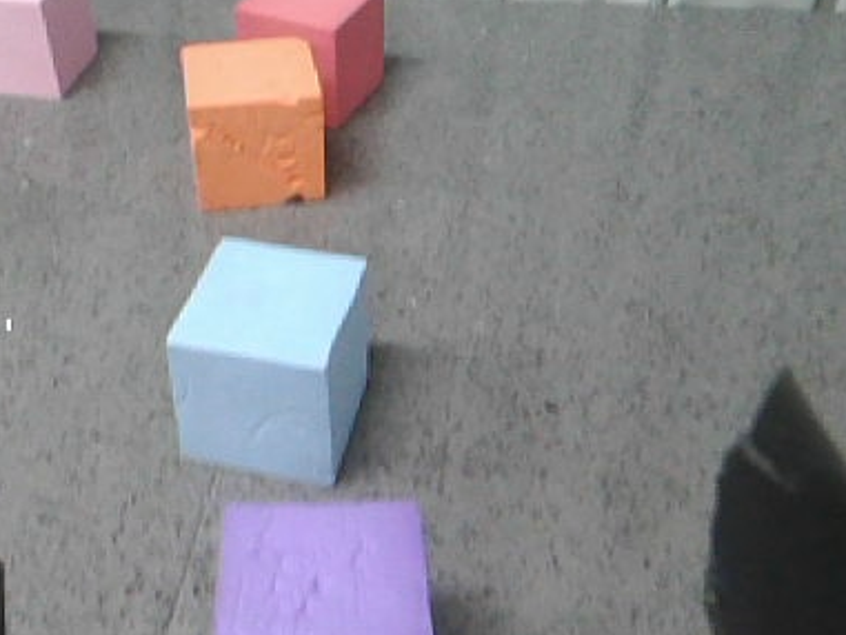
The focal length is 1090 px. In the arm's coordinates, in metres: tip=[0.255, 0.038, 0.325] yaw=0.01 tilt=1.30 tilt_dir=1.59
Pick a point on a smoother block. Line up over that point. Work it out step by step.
Smoother block: at (269, 338)
Spot straight below the gripper: below the image
Error right in the image ≈ -0.032 m
Error up in the image ≈ 0.211 m
Image right, in the arm's axes = (cos(yaw), sin(yaw)) = (cos(0.01), sin(0.01)) = (1.000, 0.010)
Image up, in the arm's axes = (-sin(yaw), cos(yaw)) = (-0.010, 1.000)
Move = error right * image right + error up * image up = -0.032 * (1.000, 0.010) + 0.211 * (-0.010, 1.000) = (-0.034, 0.211) m
Target = tip + move = (0.255, 0.038) + (-0.034, 0.211) = (0.221, 0.249) m
Length of the move = sqrt((-0.034)^2 + 0.211^2) = 0.214 m
Already lined up (within 0.02 m)? 0.214 >= 0.02, so no
